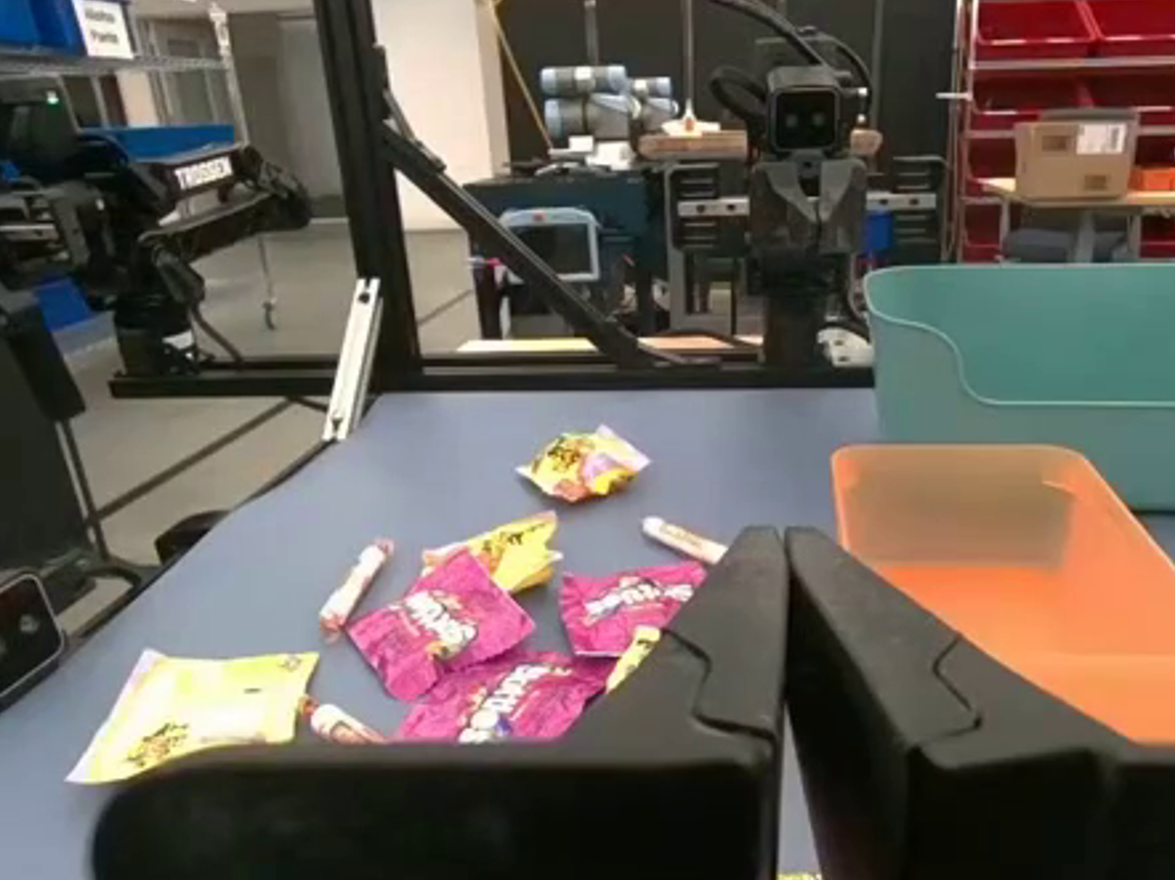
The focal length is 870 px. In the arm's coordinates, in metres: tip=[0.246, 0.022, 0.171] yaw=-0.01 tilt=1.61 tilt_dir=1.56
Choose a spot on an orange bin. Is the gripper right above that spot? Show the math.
Orange bin: pixel (995, 527)
Spot straight below the gripper: below the image
Error right in the image ≈ 0.130 m
Error up in the image ≈ 0.313 m
Image right, in the arm's axes = (cos(yaw), sin(yaw)) = (cos(-0.01), sin(-0.01)) = (1.000, -0.010)
Image up, in the arm's axes = (-sin(yaw), cos(yaw)) = (0.010, 1.000)
Move = error right · image right + error up · image up = 0.130 · (1.000, -0.010) + 0.313 · (0.010, 1.000) = (0.133, 0.312) m
New position = tip + move = (0.246, 0.022) + (0.133, 0.312) = (0.379, 0.334) m
Distance to move = √(0.133² + 0.312²) = 0.339 m
Lined up (within 0.02 m)? 0.339 ≥ 0.02, so no
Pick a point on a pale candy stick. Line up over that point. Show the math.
Pale candy stick: pixel (338, 607)
Spot straight below the gripper: below the image
Error right in the image ≈ -0.206 m
Error up in the image ≈ 0.278 m
Image right, in the arm's axes = (cos(yaw), sin(yaw)) = (cos(-0.01), sin(-0.01)) = (1.000, -0.010)
Image up, in the arm's axes = (-sin(yaw), cos(yaw)) = (0.010, 1.000)
Move = error right · image right + error up · image up = -0.206 · (1.000, -0.010) + 0.278 · (0.010, 1.000) = (-0.203, 0.280) m
New position = tip + move = (0.246, 0.022) + (-0.203, 0.280) = (0.043, 0.302) m
Distance to move = √((-0.203)² + 0.280²) = 0.346 m
Lined up before moving (within 0.02 m)? 0.346 ≥ 0.02, so no
